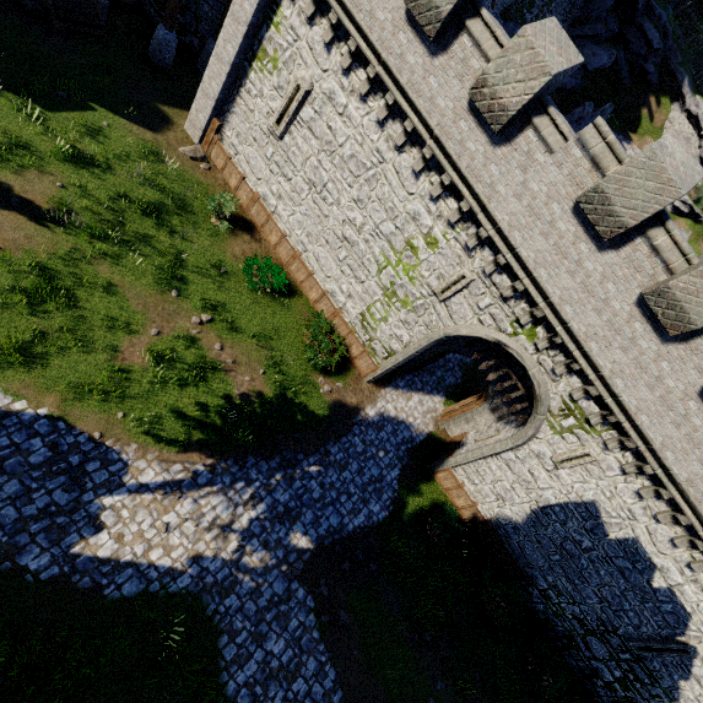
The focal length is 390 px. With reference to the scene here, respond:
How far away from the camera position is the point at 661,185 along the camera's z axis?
8849 millimetres

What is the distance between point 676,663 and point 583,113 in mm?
35306

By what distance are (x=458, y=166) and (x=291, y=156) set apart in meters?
6.97

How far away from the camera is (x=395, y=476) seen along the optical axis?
52.8 ft

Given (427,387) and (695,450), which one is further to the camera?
(427,387)

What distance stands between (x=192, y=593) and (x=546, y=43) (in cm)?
1615

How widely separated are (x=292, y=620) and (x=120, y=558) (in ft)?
16.3

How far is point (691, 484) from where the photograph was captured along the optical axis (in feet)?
37.2

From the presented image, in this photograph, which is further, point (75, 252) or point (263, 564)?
point (75, 252)

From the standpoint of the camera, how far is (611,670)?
16.3 metres

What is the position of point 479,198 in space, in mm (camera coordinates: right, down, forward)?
(3805, -4544, 11649)

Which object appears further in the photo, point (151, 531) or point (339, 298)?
point (339, 298)

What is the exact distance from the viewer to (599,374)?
1164cm

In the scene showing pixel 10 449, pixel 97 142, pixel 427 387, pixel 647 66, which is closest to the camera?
pixel 10 449

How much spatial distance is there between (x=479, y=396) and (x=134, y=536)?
14428mm

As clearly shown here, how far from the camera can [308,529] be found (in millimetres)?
12819

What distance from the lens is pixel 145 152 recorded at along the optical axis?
15394 millimetres

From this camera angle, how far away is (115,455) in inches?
414

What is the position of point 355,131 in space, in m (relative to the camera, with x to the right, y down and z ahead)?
(0.15, -7.50, 13.57)

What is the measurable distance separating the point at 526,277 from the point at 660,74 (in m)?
38.1

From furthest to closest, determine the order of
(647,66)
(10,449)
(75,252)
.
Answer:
(647,66)
(75,252)
(10,449)

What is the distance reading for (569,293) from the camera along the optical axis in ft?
36.8

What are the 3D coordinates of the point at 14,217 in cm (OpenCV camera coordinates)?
(-972, -385, 1165)
